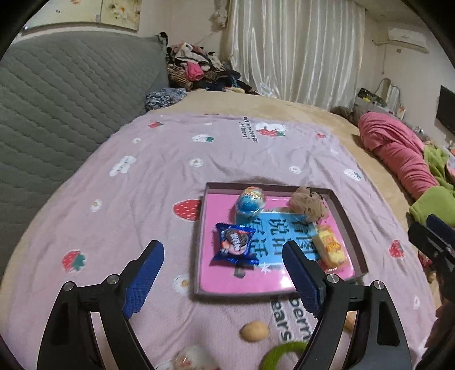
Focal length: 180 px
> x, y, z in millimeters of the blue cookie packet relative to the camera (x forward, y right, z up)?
(267, 16, -78)
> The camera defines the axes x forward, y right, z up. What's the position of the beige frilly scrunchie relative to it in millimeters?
(307, 160, -17)
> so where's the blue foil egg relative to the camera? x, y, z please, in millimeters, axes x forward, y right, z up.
(313, 46, -11)
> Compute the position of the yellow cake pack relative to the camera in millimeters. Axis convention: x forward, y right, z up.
(260, 186, -93)
